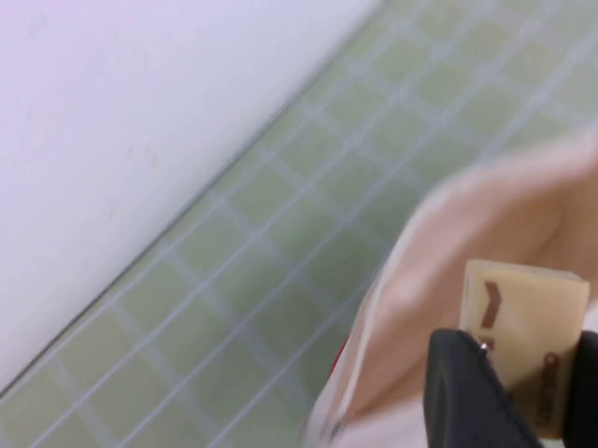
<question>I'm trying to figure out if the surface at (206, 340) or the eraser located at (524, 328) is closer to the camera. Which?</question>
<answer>The eraser located at (524, 328)</answer>
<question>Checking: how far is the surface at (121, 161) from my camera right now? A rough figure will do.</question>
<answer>369 mm</answer>
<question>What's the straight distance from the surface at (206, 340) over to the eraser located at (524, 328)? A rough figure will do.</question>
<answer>292 mm</answer>
